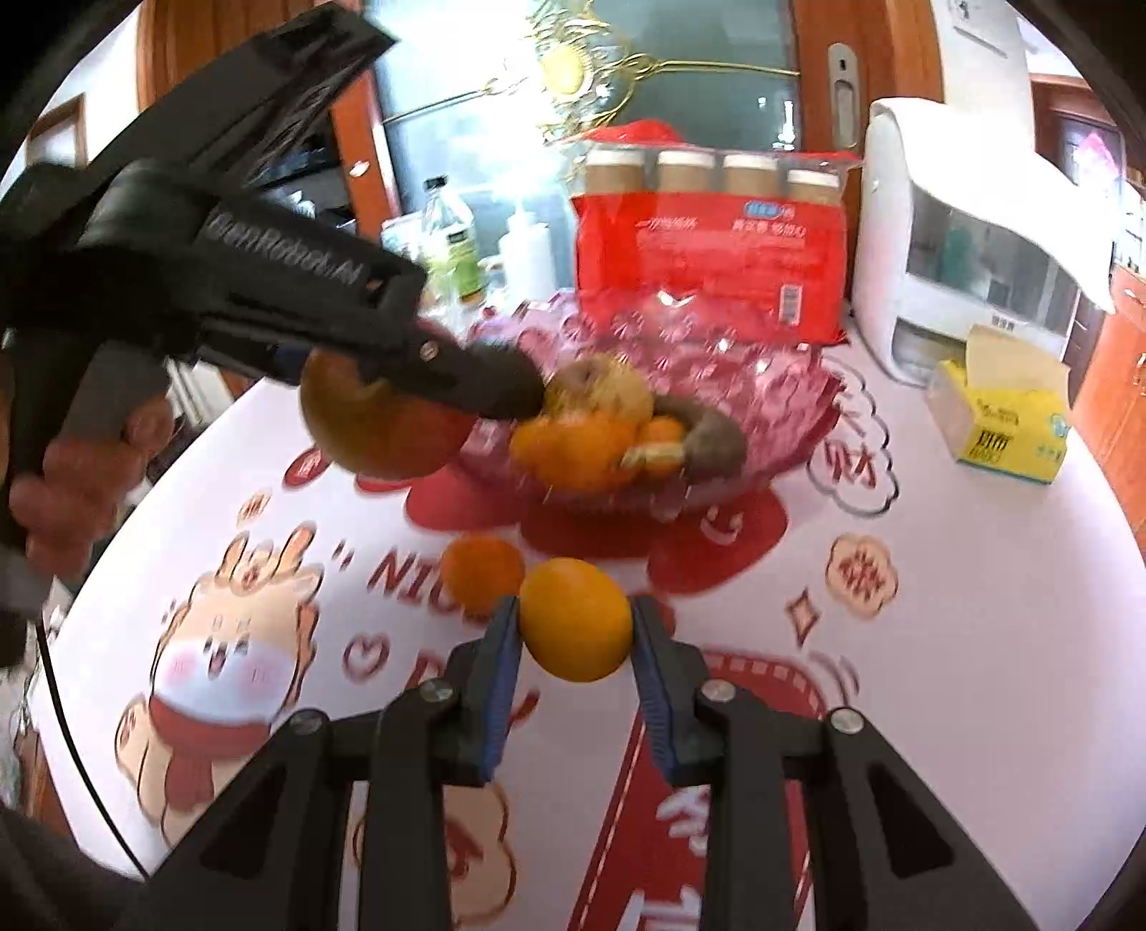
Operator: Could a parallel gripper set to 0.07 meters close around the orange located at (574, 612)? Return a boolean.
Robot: True
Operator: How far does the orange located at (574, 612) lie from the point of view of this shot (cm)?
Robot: 10.4 centimeters.
